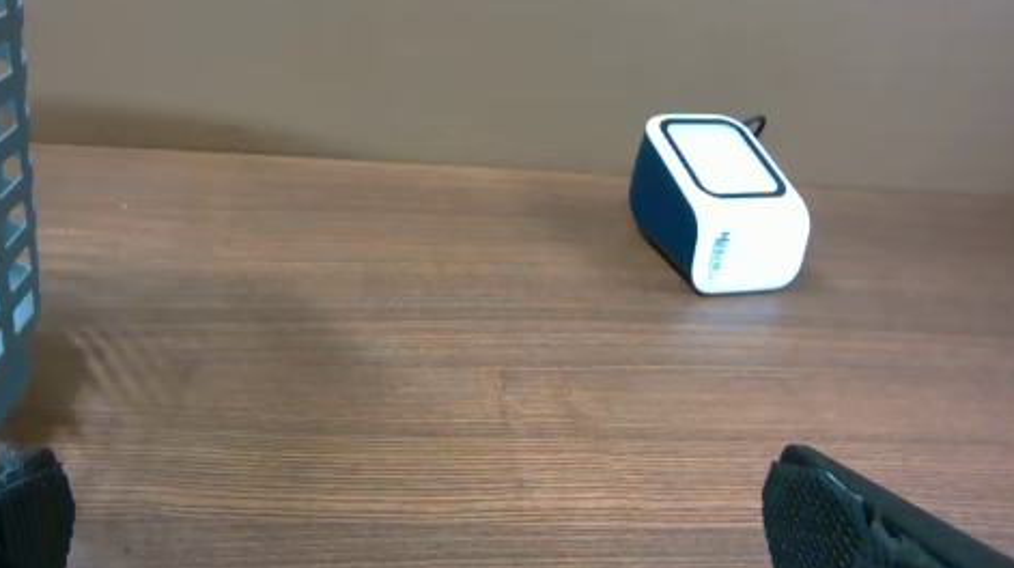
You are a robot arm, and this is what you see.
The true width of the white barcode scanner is 0.118 meters.
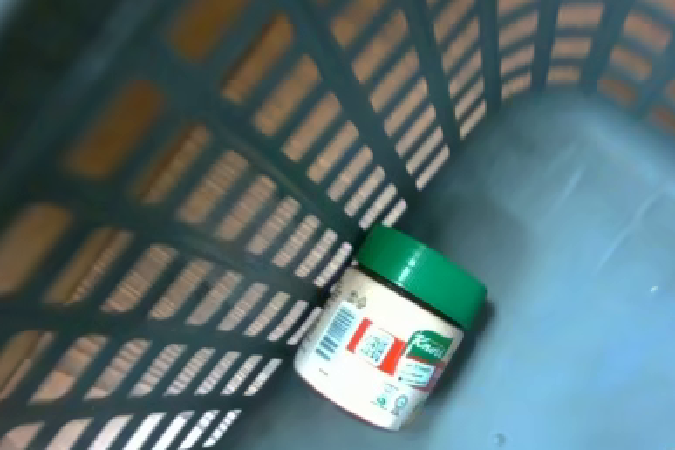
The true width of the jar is 0.062 meters.
